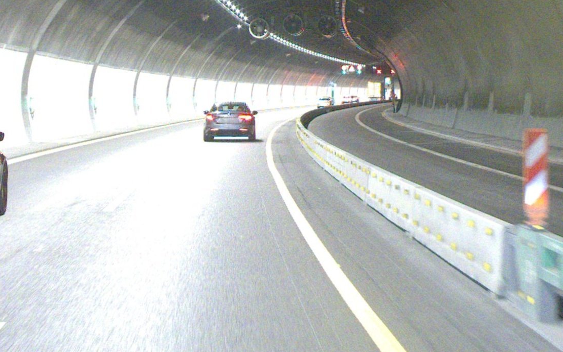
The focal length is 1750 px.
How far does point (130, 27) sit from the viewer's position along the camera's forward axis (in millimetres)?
78418

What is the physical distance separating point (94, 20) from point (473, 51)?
20.0 meters

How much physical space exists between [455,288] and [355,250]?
3577 mm

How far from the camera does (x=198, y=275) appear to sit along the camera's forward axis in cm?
1529

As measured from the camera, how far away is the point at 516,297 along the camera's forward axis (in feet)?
43.2

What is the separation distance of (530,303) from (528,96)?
164 feet

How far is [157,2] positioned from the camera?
7939 centimetres

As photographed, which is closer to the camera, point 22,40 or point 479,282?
point 479,282

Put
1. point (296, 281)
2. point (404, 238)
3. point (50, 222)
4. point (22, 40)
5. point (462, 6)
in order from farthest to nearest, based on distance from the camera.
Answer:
point (462, 6)
point (22, 40)
point (50, 222)
point (404, 238)
point (296, 281)

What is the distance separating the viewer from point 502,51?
68664 millimetres

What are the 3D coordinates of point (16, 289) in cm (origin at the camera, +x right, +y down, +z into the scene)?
(-212, 90, 1398)

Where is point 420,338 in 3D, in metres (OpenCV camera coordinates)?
(0.90, 1.04, 11.37)

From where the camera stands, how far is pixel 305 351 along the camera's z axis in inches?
419

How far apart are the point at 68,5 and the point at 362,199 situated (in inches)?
1266

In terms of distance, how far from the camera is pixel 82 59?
224 ft

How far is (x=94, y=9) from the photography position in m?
63.8

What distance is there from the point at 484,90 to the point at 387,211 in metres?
53.6

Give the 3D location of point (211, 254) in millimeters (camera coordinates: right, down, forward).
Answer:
(-694, 772, 17389)

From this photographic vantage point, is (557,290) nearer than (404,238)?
Yes

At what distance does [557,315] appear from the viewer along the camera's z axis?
38.8ft

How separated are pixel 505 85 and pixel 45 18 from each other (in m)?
21.7

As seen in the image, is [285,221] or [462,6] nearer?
[285,221]

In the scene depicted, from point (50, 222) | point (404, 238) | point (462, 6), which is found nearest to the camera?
point (404, 238)
